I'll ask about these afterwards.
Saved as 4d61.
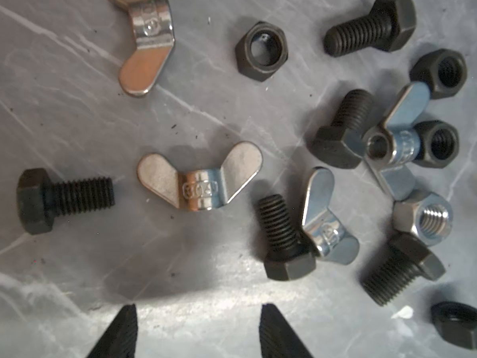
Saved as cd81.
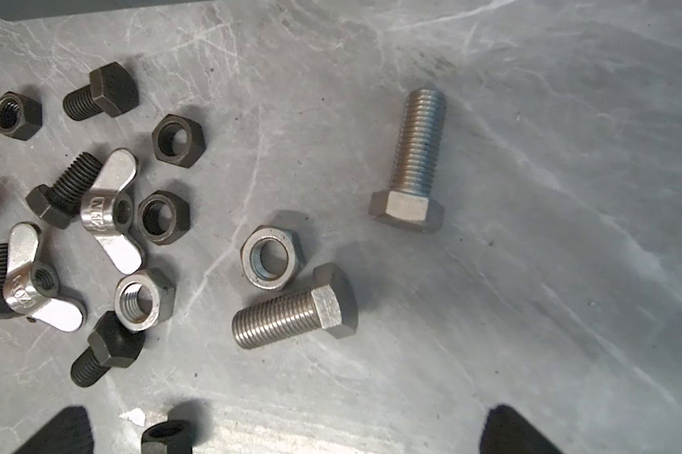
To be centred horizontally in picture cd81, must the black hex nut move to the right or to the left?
right
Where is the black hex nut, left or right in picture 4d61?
right
